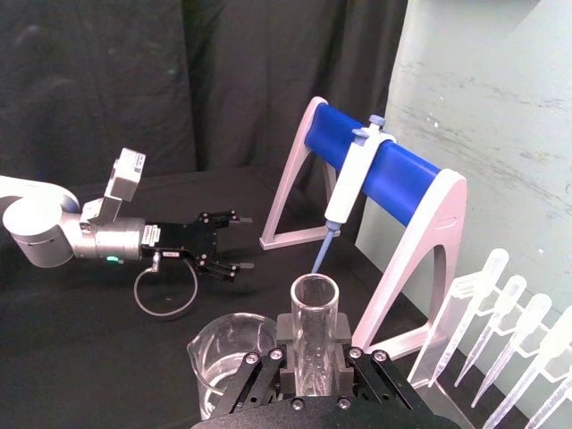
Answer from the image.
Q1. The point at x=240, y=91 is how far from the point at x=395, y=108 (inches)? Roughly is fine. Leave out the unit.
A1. 16

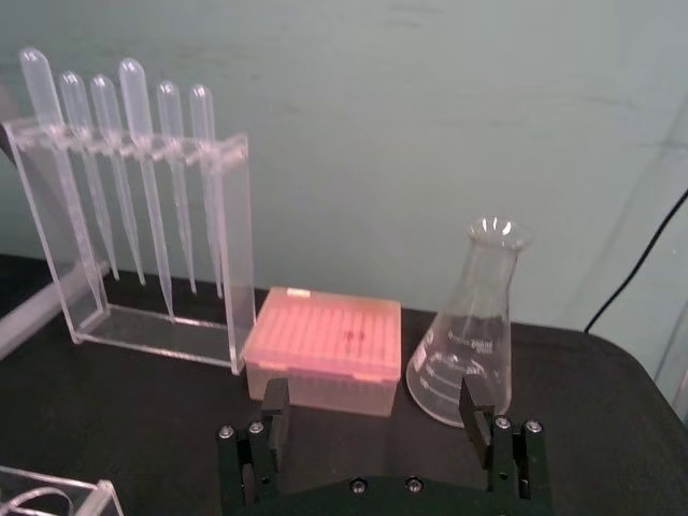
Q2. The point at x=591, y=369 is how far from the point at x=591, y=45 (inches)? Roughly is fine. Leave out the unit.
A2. 17

